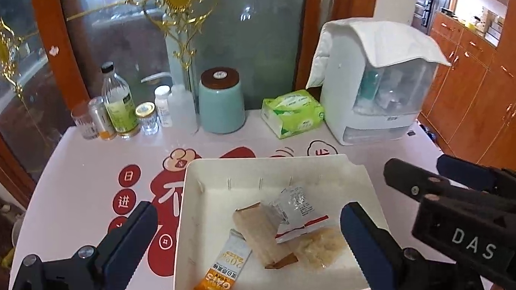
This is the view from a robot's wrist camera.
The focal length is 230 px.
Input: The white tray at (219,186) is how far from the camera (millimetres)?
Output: 427 mm
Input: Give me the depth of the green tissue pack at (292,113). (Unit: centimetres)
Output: 51.4 cm
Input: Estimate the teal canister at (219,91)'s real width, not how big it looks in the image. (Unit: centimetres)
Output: 10.0 cm
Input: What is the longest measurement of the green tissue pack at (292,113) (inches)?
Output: 5.8 in
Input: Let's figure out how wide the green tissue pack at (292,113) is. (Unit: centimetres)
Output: 9.8 cm
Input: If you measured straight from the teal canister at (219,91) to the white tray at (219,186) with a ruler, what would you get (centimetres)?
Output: 19.4 cm
